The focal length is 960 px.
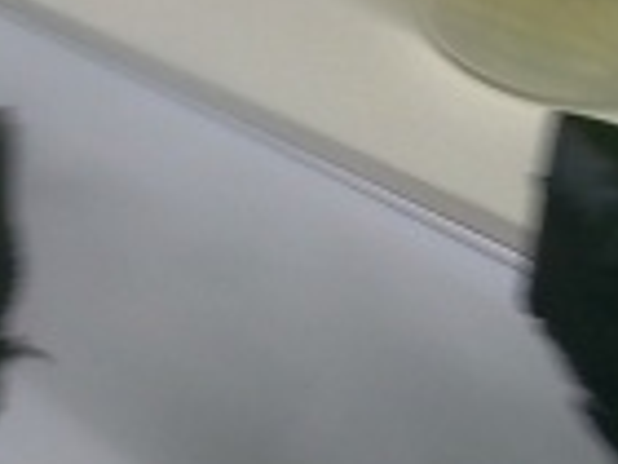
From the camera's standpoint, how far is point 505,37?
212 millimetres

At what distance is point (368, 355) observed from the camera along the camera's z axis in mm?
205

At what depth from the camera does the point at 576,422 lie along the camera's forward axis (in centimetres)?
19.4

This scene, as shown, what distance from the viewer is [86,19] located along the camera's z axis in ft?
0.841

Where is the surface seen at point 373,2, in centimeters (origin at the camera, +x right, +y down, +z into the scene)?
(1.6, -6.0, 25.1)

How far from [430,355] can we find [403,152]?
1.81 inches

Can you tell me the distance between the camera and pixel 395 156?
0.721ft

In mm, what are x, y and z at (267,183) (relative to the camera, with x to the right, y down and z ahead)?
(-11, -12, 235)

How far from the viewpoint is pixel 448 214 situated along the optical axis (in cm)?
21.7

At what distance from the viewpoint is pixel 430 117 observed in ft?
0.739

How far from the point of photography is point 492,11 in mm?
207

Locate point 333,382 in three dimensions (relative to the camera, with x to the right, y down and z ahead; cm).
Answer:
(0.4, 3.0, 20.2)

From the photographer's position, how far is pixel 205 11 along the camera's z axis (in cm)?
25.5
